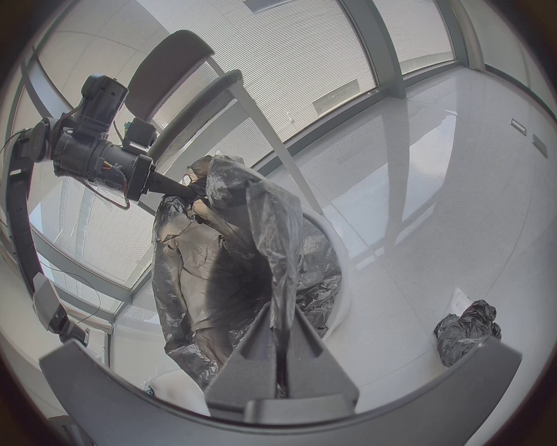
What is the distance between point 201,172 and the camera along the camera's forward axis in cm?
19.6

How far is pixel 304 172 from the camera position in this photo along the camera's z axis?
65.2 centimetres

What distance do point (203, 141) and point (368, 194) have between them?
472mm

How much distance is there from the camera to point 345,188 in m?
0.487

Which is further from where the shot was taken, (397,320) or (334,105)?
(334,105)

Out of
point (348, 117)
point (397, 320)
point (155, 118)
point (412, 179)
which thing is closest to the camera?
point (397, 320)

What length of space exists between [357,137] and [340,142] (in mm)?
86

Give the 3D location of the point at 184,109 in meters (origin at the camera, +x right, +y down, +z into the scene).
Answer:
(-0.172, -0.209, 0.204)

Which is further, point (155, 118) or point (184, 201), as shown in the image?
point (155, 118)

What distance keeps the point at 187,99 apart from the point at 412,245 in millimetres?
907

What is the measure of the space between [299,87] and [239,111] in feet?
2.042

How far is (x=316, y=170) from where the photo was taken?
61.8 cm

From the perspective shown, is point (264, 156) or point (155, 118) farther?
point (264, 156)

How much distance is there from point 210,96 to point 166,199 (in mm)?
192

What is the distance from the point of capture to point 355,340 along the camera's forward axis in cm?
25.5

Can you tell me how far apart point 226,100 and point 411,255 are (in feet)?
1.676

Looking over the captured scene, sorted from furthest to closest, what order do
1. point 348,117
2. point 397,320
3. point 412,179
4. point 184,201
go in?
1. point 348,117
2. point 412,179
3. point 397,320
4. point 184,201

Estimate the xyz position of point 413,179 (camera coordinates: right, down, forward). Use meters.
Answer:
(0.418, -0.134, 0.353)

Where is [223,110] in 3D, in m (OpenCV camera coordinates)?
(-0.103, -0.213, 0.232)

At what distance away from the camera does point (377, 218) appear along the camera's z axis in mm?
373

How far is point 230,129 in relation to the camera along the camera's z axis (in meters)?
0.262

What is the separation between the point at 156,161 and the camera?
237mm

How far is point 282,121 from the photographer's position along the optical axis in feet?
2.298
